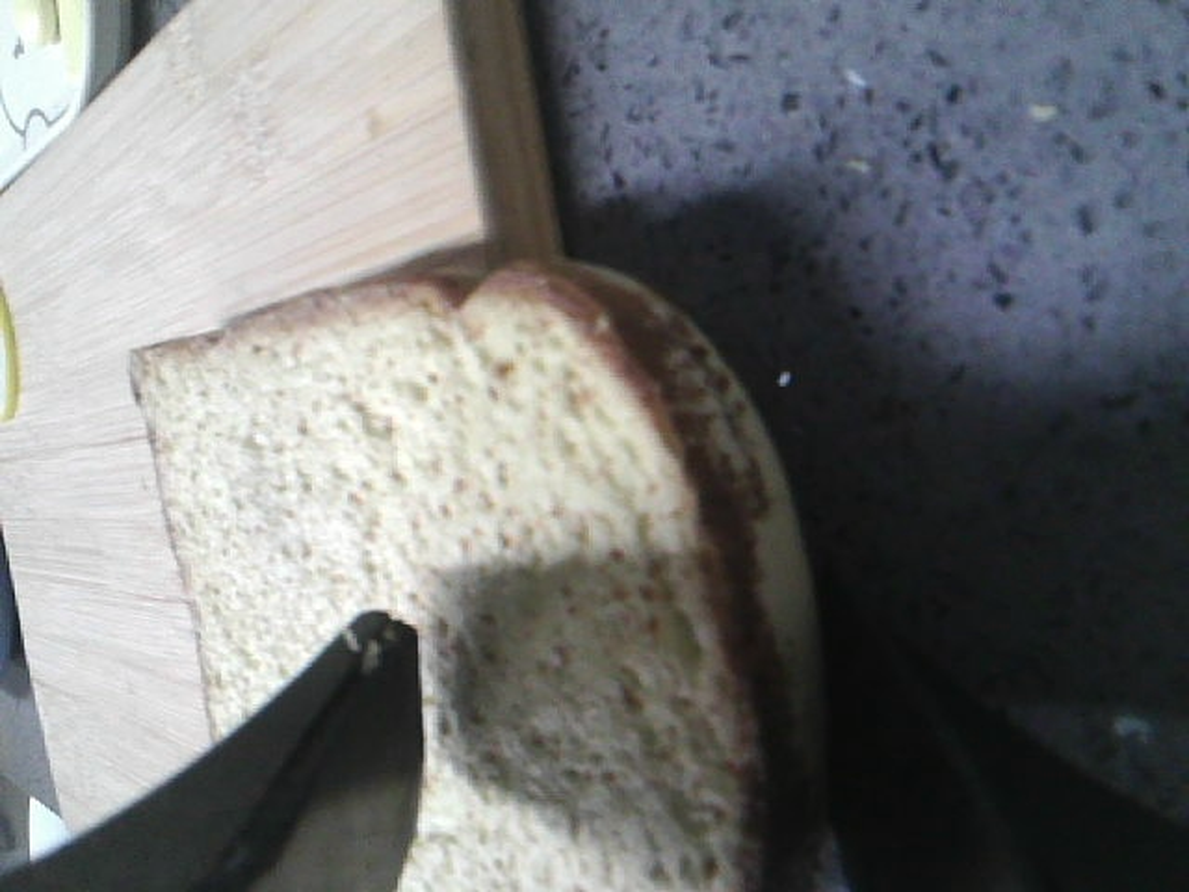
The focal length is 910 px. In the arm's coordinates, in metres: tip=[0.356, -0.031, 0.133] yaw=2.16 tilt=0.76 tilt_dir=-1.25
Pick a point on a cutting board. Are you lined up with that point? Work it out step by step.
Cutting board: at (287, 147)
Spot straight below the gripper: (612, 675)
Error right in the image ≈ -0.090 m
Error up in the image ≈ 0.074 m
Image right, in the arm's axes = (cos(yaw), sin(yaw)) = (cos(2.16), sin(2.16)) = (-0.556, 0.831)
Image up, in the arm's axes = (-sin(yaw), cos(yaw)) = (-0.831, -0.556)
Move = error right × image right + error up × image up = -0.090 × (-0.556, 0.831) + 0.074 × (-0.831, -0.556) = (-0.011, -0.116) m
New position = tip + move = (0.356, -0.031) + (-0.011, -0.116) = (0.345, -0.147) m
Distance to move = √((-0.011)² + (-0.116)²) = 0.117 m
Lined up (within 0.02 m)? 0.117 ≥ 0.02, so no
